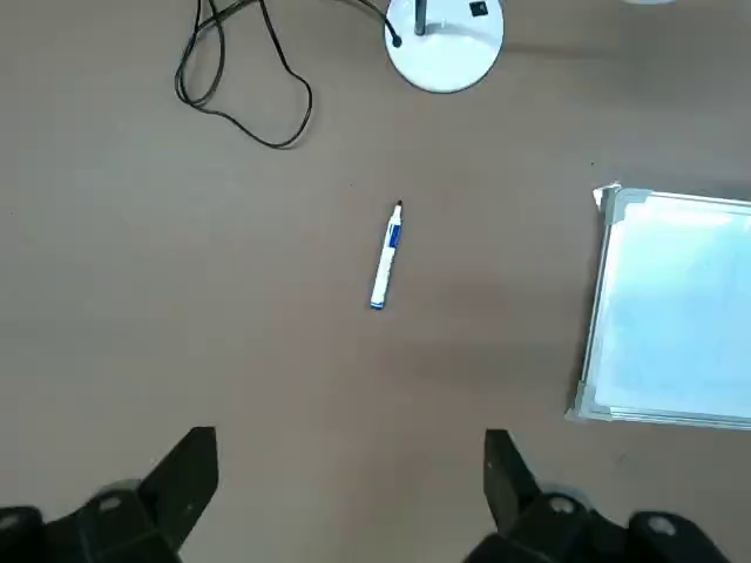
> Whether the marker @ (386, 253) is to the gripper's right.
yep
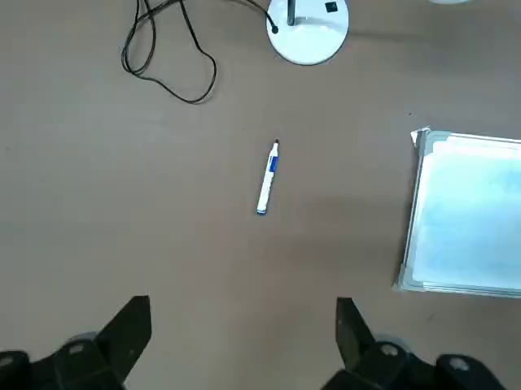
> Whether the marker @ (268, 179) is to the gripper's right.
yep
